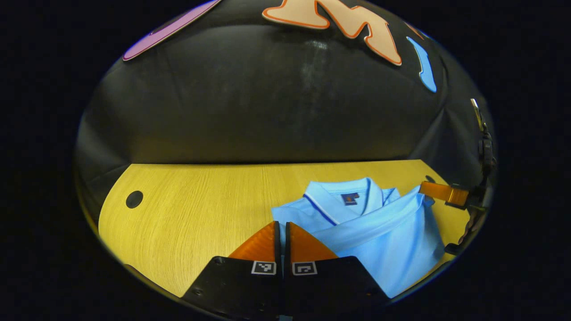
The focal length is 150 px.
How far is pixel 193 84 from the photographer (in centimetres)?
15.4

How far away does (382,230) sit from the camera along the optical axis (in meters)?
0.152

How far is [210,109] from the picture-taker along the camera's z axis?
0.192 m

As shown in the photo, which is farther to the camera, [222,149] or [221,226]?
[222,149]

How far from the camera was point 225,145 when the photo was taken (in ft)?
0.808

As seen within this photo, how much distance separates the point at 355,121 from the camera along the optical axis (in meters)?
0.259

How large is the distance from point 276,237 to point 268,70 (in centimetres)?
23.6

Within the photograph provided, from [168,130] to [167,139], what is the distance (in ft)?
0.075

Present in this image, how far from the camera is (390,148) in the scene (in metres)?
0.337

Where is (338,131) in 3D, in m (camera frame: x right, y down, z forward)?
(0.108, -0.072, 0.270)

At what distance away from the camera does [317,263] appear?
6.0 centimetres

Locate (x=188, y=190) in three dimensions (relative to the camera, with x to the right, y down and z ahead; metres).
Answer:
(-0.175, 0.058, 0.211)

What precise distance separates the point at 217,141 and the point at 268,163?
0.388 feet

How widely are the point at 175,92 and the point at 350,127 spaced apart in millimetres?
338

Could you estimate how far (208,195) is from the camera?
210 mm

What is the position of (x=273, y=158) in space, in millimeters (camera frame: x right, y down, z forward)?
(-24, -9, 290)

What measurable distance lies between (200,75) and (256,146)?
0.181 meters

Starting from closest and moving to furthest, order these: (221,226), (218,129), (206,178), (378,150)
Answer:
(221,226) → (218,129) → (206,178) → (378,150)

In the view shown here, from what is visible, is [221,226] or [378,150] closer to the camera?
[221,226]

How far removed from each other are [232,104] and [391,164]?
45.2 centimetres

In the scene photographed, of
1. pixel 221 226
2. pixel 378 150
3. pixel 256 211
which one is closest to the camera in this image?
pixel 221 226

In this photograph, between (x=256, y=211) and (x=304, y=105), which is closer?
(x=256, y=211)

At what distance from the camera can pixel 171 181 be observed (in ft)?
0.724
